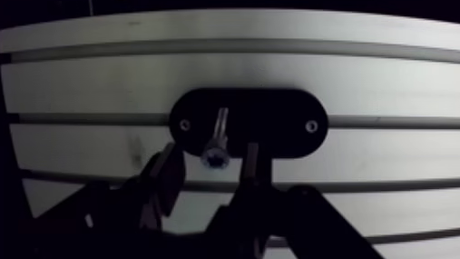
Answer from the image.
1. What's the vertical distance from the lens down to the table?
It's 22.5 cm up.
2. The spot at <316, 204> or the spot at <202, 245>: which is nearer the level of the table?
The spot at <316, 204> is lower.
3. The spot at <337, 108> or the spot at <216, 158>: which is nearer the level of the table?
The spot at <337, 108> is lower.
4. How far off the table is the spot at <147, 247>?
Its height is 14.9 cm.
